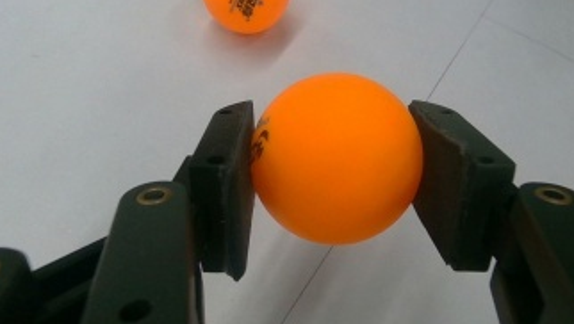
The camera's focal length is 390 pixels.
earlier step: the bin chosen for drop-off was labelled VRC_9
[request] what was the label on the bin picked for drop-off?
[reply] the drop-off bin was labelled VRC_9.
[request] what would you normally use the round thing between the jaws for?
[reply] it looks like a ping pong ball, so it's for playing table tennis.
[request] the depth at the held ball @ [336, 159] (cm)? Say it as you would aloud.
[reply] Nine centimetres.
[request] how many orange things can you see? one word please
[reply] two
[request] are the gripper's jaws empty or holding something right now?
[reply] holding something
